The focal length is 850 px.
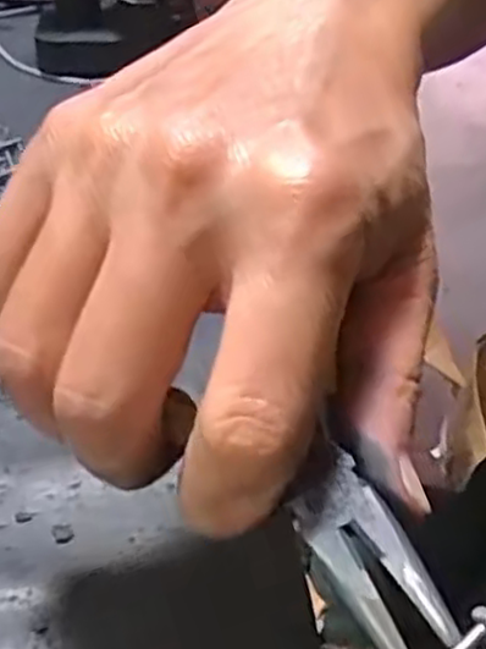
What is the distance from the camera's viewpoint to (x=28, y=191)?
7.11 inches

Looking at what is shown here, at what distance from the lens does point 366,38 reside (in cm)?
19.8

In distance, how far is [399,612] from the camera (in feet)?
0.51

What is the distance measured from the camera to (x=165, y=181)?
15.6cm

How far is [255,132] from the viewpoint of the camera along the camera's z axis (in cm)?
15.9

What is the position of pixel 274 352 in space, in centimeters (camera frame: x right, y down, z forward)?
(0.5, 0.5, 14.9)

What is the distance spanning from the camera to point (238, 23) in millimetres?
196

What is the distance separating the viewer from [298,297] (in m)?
0.15

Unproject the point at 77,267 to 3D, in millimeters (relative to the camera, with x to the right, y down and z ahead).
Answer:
(-32, -11, 163)

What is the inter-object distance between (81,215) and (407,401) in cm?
7.4

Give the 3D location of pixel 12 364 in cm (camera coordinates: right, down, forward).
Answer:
(-4.4, 0.8, 16.5)

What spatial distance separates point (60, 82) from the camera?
21.17 inches

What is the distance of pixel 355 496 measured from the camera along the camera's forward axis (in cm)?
15.7

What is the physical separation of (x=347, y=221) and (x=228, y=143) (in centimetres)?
2.6
